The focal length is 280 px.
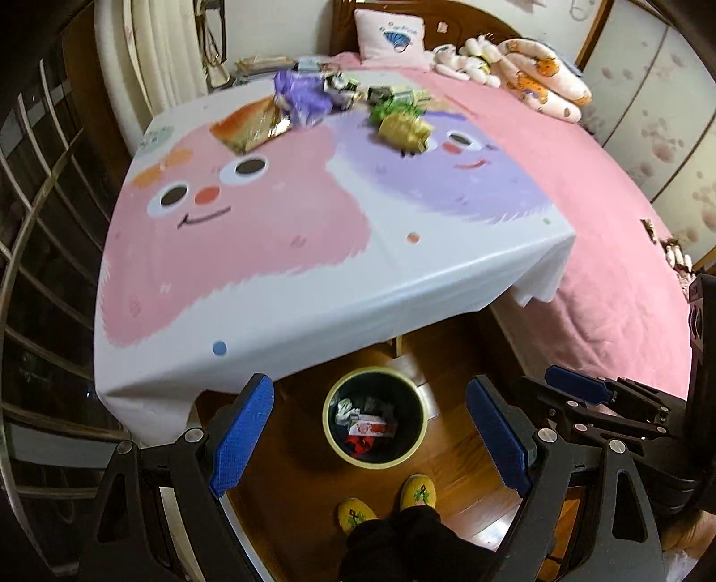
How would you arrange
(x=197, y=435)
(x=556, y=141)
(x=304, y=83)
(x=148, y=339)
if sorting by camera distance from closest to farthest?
(x=197, y=435)
(x=148, y=339)
(x=304, y=83)
(x=556, y=141)

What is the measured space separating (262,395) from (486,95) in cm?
159.0

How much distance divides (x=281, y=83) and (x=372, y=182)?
0.957 ft

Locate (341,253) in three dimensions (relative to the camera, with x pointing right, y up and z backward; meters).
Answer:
(-0.026, 0.051, -0.270)

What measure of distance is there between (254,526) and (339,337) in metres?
0.813

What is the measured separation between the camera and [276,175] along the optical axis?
31.5cm

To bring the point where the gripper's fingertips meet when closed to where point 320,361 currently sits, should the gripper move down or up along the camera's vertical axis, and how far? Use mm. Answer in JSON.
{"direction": "down", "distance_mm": 36}

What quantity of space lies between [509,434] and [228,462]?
8.9 centimetres

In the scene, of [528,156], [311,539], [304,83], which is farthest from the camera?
[528,156]

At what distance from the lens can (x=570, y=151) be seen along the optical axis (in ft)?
3.050

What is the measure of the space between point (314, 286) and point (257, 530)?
869 mm

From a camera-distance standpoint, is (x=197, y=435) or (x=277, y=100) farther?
(x=277, y=100)

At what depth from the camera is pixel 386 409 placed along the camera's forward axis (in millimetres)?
784

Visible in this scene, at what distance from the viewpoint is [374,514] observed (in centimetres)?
66.1

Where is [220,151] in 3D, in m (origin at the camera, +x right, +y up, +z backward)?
(-0.227, 0.236, -0.335)

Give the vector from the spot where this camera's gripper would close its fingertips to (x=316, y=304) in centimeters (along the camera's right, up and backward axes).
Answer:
(-4.5, 3.5, -11.2)

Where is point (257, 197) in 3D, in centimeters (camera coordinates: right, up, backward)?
(-13.2, 12.9, -29.4)

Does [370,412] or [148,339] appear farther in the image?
[370,412]

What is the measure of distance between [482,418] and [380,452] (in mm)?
721

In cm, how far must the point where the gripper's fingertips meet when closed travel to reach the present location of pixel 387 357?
81.2

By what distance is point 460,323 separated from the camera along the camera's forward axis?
1.020m

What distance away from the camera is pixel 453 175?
14.01 inches

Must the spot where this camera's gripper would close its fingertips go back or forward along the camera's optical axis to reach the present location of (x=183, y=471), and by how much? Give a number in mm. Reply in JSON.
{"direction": "back", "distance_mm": 77}

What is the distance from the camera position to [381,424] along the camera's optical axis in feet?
2.484

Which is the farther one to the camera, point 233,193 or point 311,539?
point 311,539

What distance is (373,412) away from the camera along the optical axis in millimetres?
778

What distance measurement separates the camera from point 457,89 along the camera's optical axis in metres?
0.964
